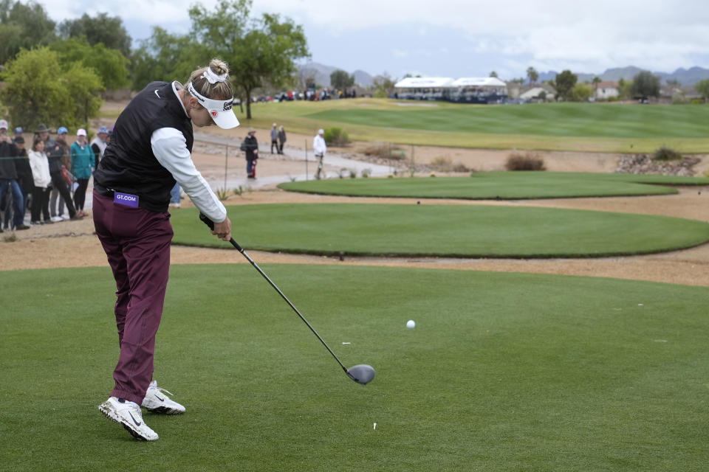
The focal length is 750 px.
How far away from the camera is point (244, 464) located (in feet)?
14.6

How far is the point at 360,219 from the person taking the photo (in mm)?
19250

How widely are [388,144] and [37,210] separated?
32751mm

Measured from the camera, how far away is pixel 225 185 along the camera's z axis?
2745 cm

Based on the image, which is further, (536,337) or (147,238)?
(536,337)

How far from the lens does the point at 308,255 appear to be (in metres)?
14.6

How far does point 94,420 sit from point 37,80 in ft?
122

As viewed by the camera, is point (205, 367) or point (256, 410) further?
point (205, 367)

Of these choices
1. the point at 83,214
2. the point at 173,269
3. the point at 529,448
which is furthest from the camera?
the point at 83,214

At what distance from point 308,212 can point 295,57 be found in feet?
148

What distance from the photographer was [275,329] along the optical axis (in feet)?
25.7

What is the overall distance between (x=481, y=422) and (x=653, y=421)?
1.24 metres

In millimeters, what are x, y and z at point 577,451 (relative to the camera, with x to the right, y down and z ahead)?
(1419, 1372, 4738)

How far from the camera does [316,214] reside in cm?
2005

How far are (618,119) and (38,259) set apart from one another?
69915mm

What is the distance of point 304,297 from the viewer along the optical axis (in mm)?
9516

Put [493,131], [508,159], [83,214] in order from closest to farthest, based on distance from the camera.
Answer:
[83,214] < [508,159] < [493,131]

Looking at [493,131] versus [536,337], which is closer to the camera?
[536,337]

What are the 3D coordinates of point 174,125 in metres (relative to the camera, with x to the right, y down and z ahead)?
(-1.16, -0.72, 4.83)

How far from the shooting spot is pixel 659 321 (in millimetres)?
8594

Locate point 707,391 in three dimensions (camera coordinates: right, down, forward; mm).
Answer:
(2868, 1262, 6055)

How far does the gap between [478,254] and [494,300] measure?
5.05 m

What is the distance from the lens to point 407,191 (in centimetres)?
2698
